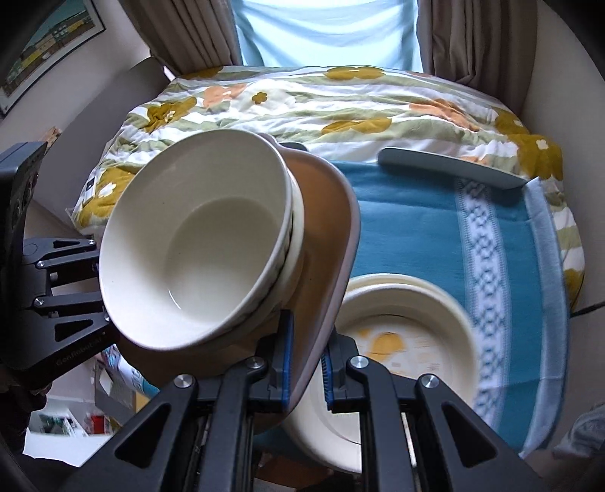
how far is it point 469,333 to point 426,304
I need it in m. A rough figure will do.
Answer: ~0.05 m
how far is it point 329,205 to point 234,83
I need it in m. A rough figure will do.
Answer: ~1.27 m
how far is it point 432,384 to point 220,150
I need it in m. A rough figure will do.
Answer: ~0.15 m
